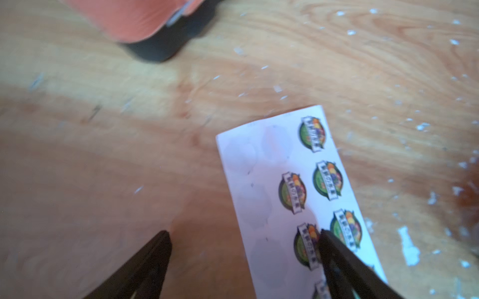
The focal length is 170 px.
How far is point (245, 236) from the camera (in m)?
0.099
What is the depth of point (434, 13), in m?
0.134
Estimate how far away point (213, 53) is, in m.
0.123
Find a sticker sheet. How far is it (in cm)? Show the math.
Location: (292, 191)
Opposite edges: (239, 225), (352, 191)
Size in the image = sqrt((352 - 239)^2 + (225 - 191)^2) = 118 px
Actual size: about 7.3 cm
Distance = focal length * actual size / size in the image = 170 * 7.3 / 118 = 10.5 cm
